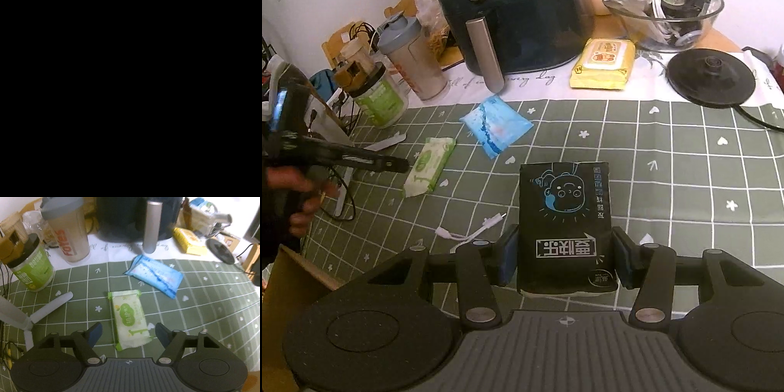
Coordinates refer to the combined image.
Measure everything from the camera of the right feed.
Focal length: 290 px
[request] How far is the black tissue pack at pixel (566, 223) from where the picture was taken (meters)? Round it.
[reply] It's about 0.13 meters away.
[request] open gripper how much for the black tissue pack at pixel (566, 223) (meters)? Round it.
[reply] 0.04 meters or so.
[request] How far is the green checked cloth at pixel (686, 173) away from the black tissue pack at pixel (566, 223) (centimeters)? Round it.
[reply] Somewhere around 25 centimeters.
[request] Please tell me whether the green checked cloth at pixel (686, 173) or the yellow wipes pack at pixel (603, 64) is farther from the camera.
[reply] The yellow wipes pack, it's more distant.
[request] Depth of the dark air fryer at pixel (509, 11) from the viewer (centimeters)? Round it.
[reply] About 41 centimeters.
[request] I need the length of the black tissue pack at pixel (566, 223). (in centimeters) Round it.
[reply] 6 centimeters, roughly.
